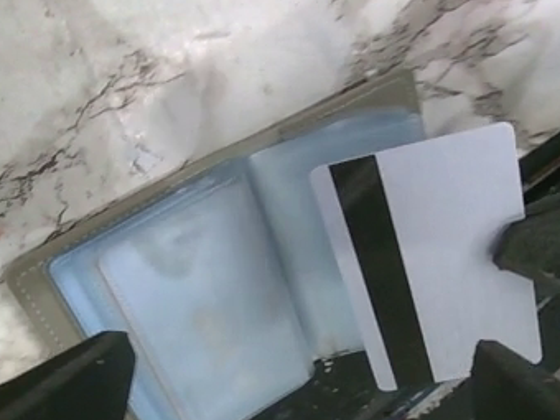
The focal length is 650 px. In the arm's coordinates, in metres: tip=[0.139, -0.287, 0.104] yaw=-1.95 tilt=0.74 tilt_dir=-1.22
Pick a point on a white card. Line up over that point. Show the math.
White card: pixel (414, 216)
Going straight down, the gripper lands at: (163, 252)
Offset right in the image: about 0.050 m
Offset up in the image: about 0.020 m
Image right, in the arm's axes = (cos(yaw), sin(yaw)) = (cos(-1.95), sin(-1.95)) = (-0.370, -0.929)
Image up, in the arm's axes = (-sin(yaw), cos(yaw)) = (0.929, -0.370)
Move = offset right * image right + offset up * image up = 0.050 * (-0.370, -0.929) + 0.020 * (0.929, -0.370) = (0.000, -0.054) m
New position = tip + move = (0.139, -0.287) + (0.000, -0.054) = (0.139, -0.341) m
Distance to move = sqrt(0.000^2 + (-0.054)^2) = 0.054 m
Already lined up (within 0.02 m)? 0.054 >= 0.02, so no
